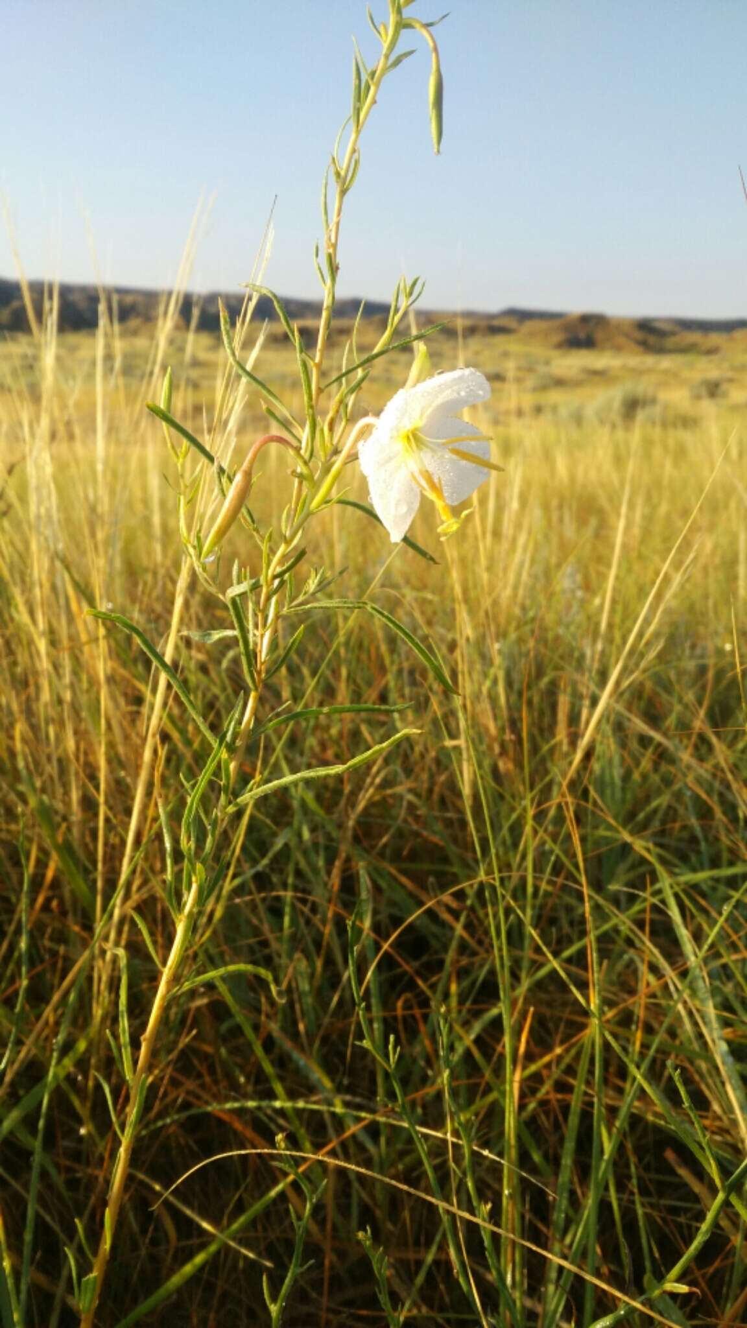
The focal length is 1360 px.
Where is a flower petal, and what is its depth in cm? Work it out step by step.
Location: (388, 482)
Opposite edges: (374, 429), (402, 537)
Apparent size = √((402 − 374)² + (537 − 429)²) = 112 px
Physical size ≈ 2.4 cm
Depth = focal length × physical size ÷ apparent size = 1360 × 2.4 ÷ 112 = 29.1 cm
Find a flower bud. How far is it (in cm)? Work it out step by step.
Location: (436, 100)
Opposite edges: (435, 43), (438, 152)
Apparent size = √((438 − 435)² + (152 − 43)²) = 109 px
Physical size ≈ 2.3 cm
Depth = focal length × physical size ÷ apparent size = 1360 × 2.3 ÷ 109 = 28.7 cm
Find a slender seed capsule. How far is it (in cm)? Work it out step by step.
Location: (229, 510)
Opposite edges: (203, 559), (249, 471)
Apparent size = √((249 − 203)² + (559 − 471)²) = 99 px
Physical size ≈ 2.1 cm
Depth = focal length × physical size ÷ apparent size = 1360 × 2.1 ÷ 99 = 28.8 cm
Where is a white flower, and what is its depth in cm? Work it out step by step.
Location: (427, 450)
Opposite edges: (390, 535), (465, 369)
Apparent size = √((465 − 390)² + (535 − 369)²) = 182 px
Physical size ≈ 4.1 cm
Depth = focal length × physical size ÷ apparent size = 1360 × 4.1 ÷ 182 = 30.6 cm
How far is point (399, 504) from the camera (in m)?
0.30
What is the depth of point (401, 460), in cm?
29.9
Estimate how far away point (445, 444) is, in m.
0.32
